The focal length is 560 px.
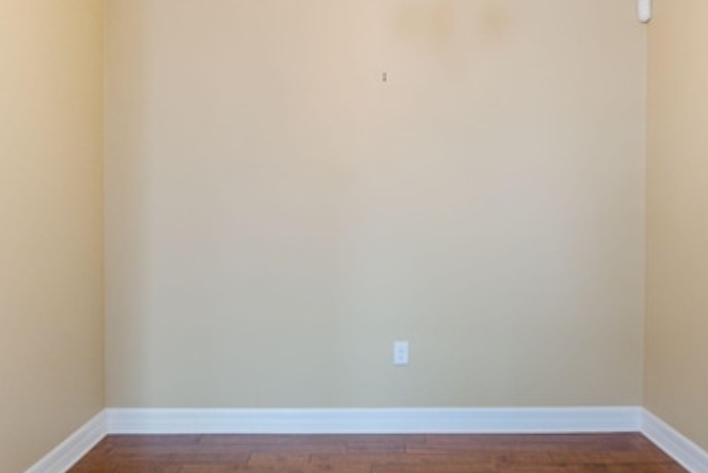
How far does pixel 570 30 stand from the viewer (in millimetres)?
2950

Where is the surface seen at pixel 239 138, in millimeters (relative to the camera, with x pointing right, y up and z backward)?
(-613, 532, -3010)

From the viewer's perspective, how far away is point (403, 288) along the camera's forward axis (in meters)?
3.05

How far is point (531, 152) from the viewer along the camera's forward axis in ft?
9.83

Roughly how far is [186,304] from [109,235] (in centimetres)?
56

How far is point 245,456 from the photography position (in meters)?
2.83

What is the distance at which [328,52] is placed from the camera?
2966 millimetres

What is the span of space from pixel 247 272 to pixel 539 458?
1.77m

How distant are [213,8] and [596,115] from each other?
7.08 feet

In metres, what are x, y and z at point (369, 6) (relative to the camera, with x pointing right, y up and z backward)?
(0.09, 1.24, -2.95)

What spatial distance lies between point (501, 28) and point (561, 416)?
215 centimetres

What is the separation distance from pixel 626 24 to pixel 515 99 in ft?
2.39

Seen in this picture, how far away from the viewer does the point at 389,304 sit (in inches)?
120

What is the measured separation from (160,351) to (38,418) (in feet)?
2.25

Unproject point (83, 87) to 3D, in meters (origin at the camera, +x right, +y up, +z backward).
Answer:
(-1.35, 0.75, -2.80)

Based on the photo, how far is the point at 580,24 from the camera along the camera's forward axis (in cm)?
295

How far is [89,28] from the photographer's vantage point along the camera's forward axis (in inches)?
112

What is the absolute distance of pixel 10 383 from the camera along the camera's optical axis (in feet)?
7.49
